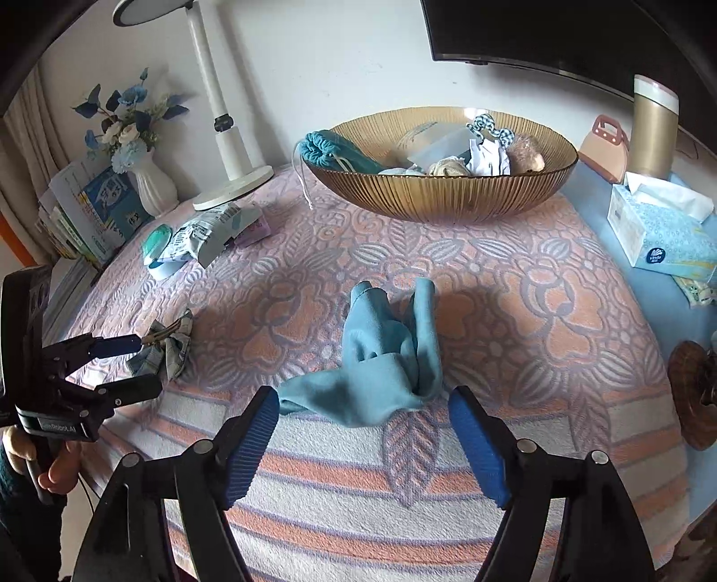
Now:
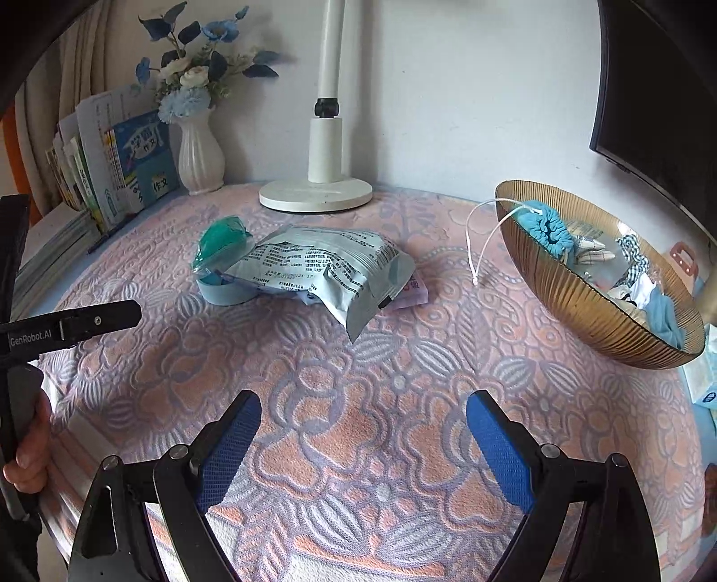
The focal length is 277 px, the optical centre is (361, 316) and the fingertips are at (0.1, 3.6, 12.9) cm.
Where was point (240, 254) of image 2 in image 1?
[164, 245]
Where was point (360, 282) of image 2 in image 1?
[208, 234]
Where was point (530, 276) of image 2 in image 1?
[337, 189]
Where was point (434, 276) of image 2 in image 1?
[288, 215]
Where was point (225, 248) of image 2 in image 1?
[156, 244]
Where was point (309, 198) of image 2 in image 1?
[223, 193]
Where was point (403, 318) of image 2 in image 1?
[253, 249]
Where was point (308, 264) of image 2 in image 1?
[186, 235]
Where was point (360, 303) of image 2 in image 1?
[210, 246]
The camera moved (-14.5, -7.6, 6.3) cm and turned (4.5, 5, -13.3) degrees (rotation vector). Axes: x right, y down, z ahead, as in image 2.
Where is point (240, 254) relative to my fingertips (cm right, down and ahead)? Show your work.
In image 1: (164, 245)
Lens distortion: too large to triangulate
Depth by eye: about 19.0 cm
Right of the camera: about -9.1 cm
Down from the camera: about -4.6 cm
From the fingertips = (right, down, depth) - fingertips = (-9.1, -4.6, 19.0) - (0.1, 3.6, 12.9) = (-9.2, -8.2, 6.1) cm
If I closed now, would that point be between the fingertips? no
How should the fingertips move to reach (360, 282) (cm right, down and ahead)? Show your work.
In image 1: (208, 234)
Lens distortion: too large to triangulate
Depth by eye: about 15.9 cm
Right of the camera = (x - centre x) * depth / focal length = (360 - 361) * 15.9 / 277 = -0.1 cm
Down from the camera = (y - centre y) * depth / focal length = (282 - 316) * 15.9 / 277 = -2.0 cm
From the fingertips = (right, down, depth) - fingertips = (-0.1, -2.0, 15.9) - (0.1, 3.6, 12.9) = (-0.2, -5.6, 3.0) cm
If I closed now, would that point be between the fingertips? no
